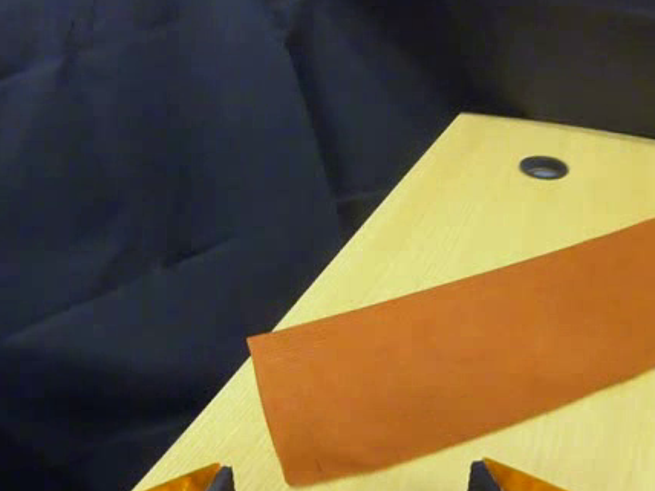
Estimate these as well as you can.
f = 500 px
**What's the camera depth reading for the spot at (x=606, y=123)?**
It's about 20.1 in away.

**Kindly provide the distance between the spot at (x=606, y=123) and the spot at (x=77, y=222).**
About 26.7 in, straight-line.

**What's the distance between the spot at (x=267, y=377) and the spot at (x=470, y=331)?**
The distance is about 5.3 in.

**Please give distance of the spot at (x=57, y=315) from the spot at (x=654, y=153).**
About 31.8 in.

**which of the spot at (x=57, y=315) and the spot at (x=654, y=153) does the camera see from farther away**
The spot at (x=57, y=315) is more distant.

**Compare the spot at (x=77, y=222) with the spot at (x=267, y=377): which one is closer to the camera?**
Going with the spot at (x=267, y=377).

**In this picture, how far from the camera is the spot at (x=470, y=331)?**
The spot at (x=470, y=331) sits about 11.9 in away.

